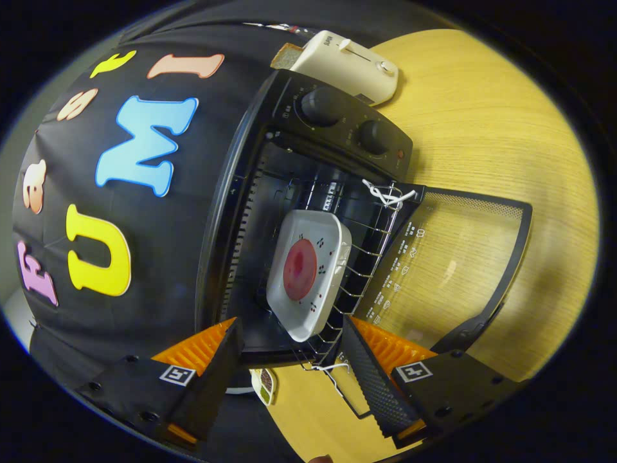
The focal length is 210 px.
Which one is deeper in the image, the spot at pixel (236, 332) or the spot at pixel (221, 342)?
The spot at pixel (236, 332)
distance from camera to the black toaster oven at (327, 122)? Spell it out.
Five inches
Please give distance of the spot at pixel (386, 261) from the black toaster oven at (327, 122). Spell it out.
Seven inches
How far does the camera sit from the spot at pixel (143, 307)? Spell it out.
Twenty inches
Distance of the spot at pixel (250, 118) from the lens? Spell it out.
Five inches
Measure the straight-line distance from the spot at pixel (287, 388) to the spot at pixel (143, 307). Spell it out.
Twenty-two inches
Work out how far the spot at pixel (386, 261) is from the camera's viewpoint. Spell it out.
Nine inches
